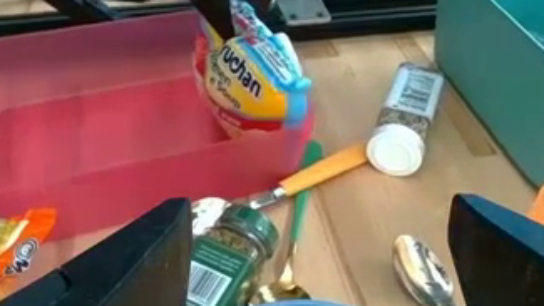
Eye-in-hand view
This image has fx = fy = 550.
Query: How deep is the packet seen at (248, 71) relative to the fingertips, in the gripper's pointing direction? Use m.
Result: 0.287 meters more.
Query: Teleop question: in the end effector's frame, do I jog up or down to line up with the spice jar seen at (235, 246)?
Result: Go down.
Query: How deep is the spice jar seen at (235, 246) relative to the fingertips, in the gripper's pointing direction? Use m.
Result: 0.198 meters more.
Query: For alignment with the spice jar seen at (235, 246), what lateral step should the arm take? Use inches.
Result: About 1.6 inches to the left, I think.
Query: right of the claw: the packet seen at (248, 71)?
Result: nope
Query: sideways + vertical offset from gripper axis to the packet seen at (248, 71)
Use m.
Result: It's 0.035 meters to the left and 0.042 meters down.
